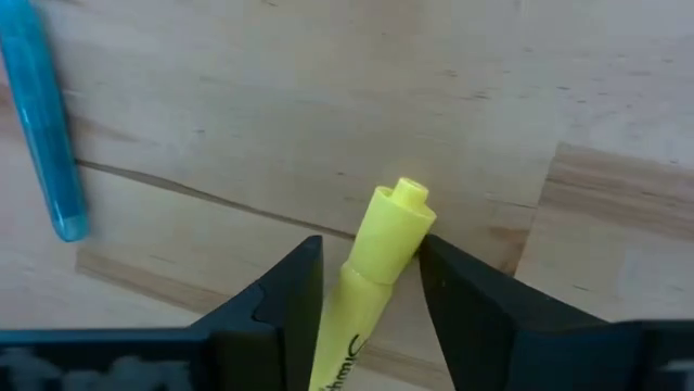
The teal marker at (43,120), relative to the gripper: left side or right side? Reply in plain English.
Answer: With respect to the fingers, the teal marker at (43,120) is located on the left.
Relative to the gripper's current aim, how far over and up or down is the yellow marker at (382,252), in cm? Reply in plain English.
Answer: To center the yellow marker at (382,252) on the tool axis, the gripper moves 0.0 cm right and 0.4 cm up.
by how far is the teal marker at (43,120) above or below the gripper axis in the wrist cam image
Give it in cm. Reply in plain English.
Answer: Looking through the wrist camera, the vertical separation between the gripper's forward line and the teal marker at (43,120) is 3.7 cm up.
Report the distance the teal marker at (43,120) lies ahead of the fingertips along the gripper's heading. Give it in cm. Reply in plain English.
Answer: The forward distance from the fingertips along the approach axis to the teal marker at (43,120) is 2.6 cm.
